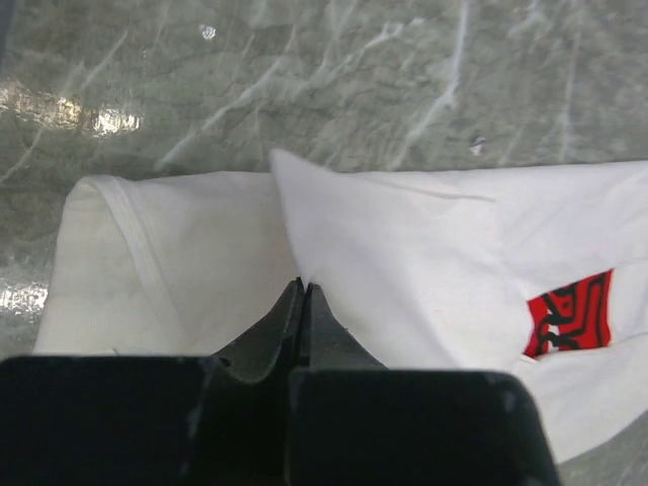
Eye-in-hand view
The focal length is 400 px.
The spot at pixel [316, 35] sits 7.9 inches from the camera.
Relative to the camera, the spot at pixel [115, 293] sits at a depth of 7.1 inches.
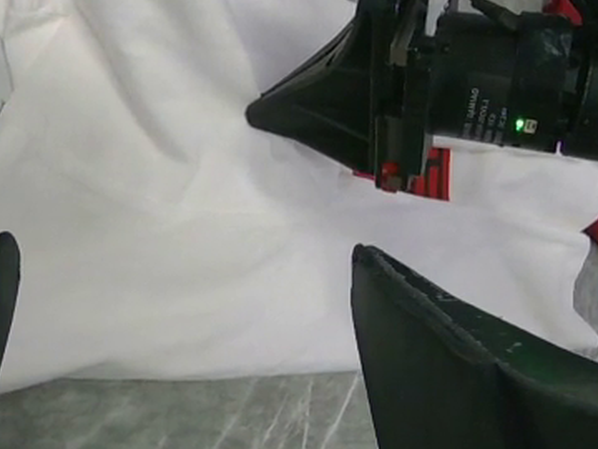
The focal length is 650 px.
The spot at pixel [492, 12] sits 11.2 inches from the camera.
Relative to the camera, the spot at pixel [263, 414] sits at a depth of 16.1 inches.
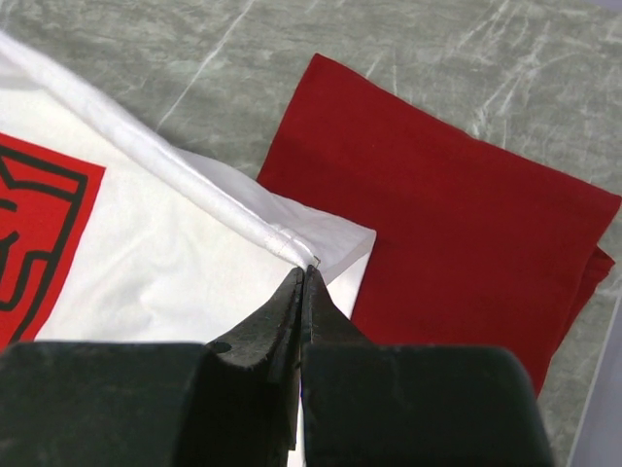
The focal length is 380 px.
The spot at pixel [372, 331] sits 10.1 inches from the camera.
Relative to the camera, the spot at pixel [484, 27] sits at a depth of 12.1 inches.
